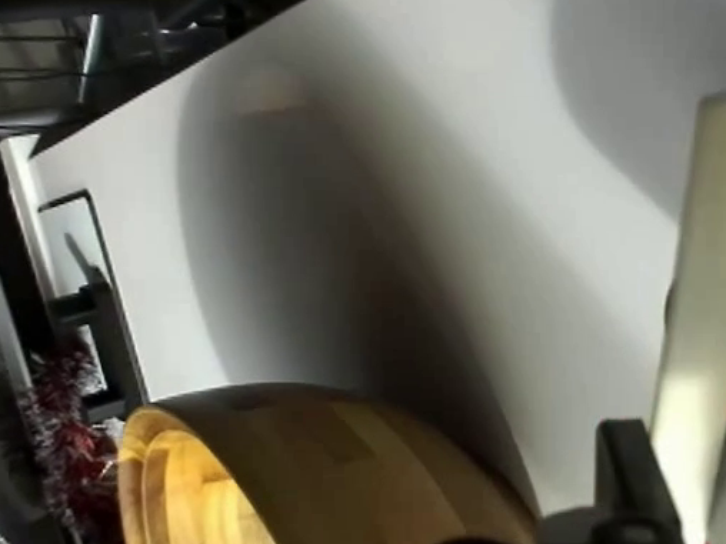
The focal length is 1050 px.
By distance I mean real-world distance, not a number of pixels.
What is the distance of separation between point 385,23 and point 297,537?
10.05 inches

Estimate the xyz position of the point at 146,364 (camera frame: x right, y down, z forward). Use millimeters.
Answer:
(-210, 93, 1060)

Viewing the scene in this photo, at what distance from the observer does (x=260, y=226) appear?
0.732 m

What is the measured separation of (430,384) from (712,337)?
1.430 feet

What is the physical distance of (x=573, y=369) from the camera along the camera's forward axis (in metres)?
0.464

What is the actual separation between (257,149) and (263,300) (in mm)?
115

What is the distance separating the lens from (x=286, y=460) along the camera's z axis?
461 millimetres

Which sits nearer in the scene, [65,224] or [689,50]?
[689,50]

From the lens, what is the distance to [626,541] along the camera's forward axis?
0.121 meters

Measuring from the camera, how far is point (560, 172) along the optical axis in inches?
17.33

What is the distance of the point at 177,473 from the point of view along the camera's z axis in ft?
2.290

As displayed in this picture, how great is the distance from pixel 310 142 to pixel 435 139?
0.429 feet

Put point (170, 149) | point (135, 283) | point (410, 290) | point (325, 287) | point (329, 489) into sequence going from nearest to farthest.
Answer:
1. point (329, 489)
2. point (410, 290)
3. point (325, 287)
4. point (170, 149)
5. point (135, 283)

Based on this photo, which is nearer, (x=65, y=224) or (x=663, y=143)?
(x=663, y=143)

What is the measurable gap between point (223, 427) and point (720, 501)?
1.134 ft

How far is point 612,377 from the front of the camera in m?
0.444

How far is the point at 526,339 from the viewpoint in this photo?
492 mm

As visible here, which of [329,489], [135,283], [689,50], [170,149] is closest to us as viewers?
[689,50]

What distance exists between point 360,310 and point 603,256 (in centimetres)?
23.0

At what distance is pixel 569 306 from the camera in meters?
0.458

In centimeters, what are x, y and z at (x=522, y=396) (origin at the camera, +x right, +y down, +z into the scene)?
(7.8, 6.1, 50.7)

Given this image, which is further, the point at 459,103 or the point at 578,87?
the point at 459,103

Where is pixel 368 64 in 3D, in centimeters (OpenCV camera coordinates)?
(0.4, -10.6, 55.5)
